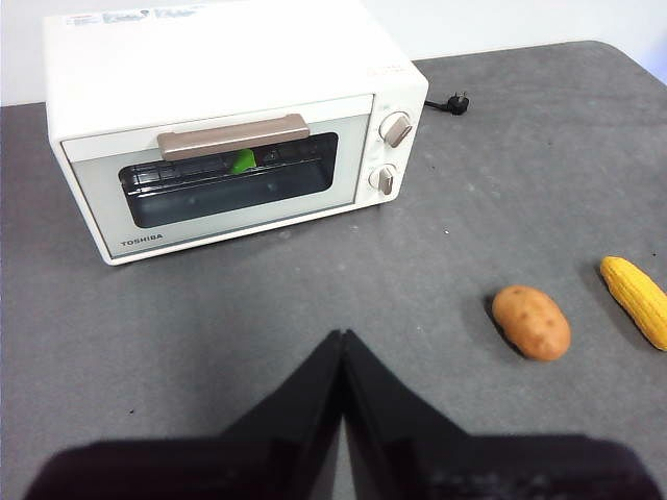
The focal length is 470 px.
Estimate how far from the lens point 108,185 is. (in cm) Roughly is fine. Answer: 44cm.
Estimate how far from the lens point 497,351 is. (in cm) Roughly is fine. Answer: 54cm.
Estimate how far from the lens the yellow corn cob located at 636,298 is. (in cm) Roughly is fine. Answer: 57cm.
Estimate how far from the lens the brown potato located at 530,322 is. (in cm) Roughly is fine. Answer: 51cm.
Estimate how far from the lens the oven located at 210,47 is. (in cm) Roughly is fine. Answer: 50cm.
